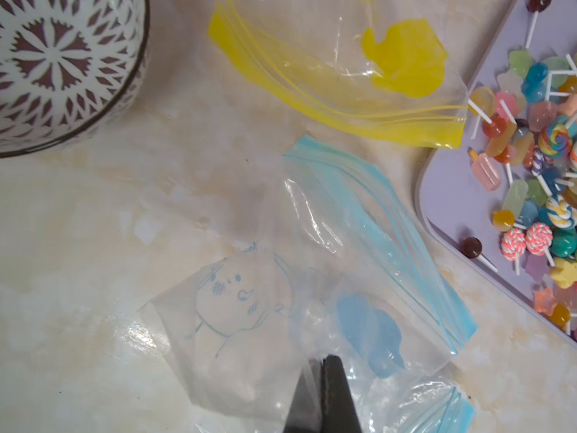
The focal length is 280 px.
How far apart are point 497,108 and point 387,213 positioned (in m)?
0.112

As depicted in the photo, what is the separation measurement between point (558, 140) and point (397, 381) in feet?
0.653

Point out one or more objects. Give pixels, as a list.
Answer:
- ziploc bag (303,258)

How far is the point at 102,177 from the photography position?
6.70 inches

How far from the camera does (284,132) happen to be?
7.21 inches

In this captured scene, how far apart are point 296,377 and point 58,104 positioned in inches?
6.56

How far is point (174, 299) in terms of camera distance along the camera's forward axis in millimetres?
173

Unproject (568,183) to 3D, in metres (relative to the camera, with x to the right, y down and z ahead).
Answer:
(0.206, -0.023, 0.189)

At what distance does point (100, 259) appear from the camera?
0.169 metres

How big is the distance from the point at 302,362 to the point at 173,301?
0.082m

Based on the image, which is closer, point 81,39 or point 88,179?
point 81,39

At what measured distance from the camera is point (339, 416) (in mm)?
68

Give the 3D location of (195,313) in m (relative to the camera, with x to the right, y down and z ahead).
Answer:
(-0.054, 0.053, 0.172)

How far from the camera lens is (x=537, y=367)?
0.211 m

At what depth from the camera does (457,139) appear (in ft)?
0.563

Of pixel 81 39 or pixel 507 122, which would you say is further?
pixel 507 122

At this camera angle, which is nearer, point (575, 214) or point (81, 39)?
point (81, 39)

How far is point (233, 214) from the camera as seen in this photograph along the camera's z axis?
17.9 centimetres
